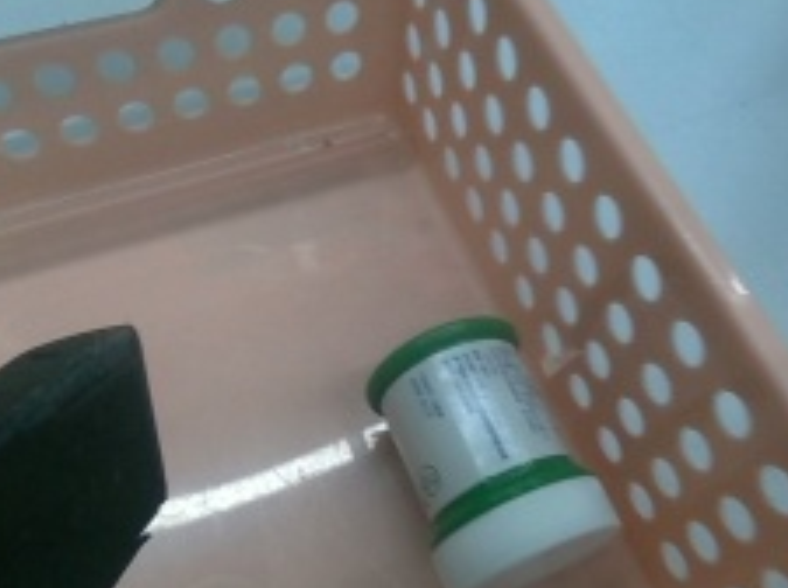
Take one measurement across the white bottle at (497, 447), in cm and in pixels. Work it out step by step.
True size ≈ 3.4 cm
Edges: (415, 488), (550, 421)
Size in pixels = √((550 - 415)² + (488 - 421)²) = 151 px
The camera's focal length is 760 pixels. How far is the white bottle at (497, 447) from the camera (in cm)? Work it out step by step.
Depth = focal length · true size / size in pixels = 760 · 3.4 / 151 = 17.1 cm
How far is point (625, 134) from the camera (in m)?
0.14
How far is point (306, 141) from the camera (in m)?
0.23
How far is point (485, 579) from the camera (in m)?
0.16
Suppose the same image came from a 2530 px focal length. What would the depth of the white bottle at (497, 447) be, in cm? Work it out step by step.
Depth = focal length · true size / size in pixels = 2530 · 3.4 / 151 = 57.0 cm
